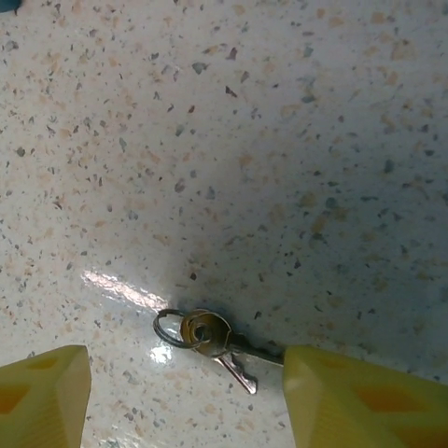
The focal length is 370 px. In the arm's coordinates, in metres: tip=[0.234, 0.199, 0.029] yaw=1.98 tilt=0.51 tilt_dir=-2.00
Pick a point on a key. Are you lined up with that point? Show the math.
Key: pixel (207, 334)
Going straight down, the gripper lands at: (206, 338)
Offset right in the image ~ 0.000 m
Offset up in the image ~ 0.002 m
Image right, in the arm's axes = (cos(yaw), sin(yaw)) = (cos(1.98), sin(1.98)) = (-0.398, 0.917)
Image up, in the arm's axes = (-sin(yaw), cos(yaw)) = (-0.917, -0.398)
Move = offset right * image right + offset up * image up = 0.000 * (-0.398, 0.917) + 0.002 * (-0.917, -0.398) = (-0.002, -0.001) m
Goal = tip + move = (0.234, 0.199) + (-0.002, -0.001) = (0.232, 0.198) m
Length of the move = sqrt((-0.002)**2 + (-0.001)**2) = 0.002 m
Lined up (within 0.02 m)? 0.002 < 0.02, so yes
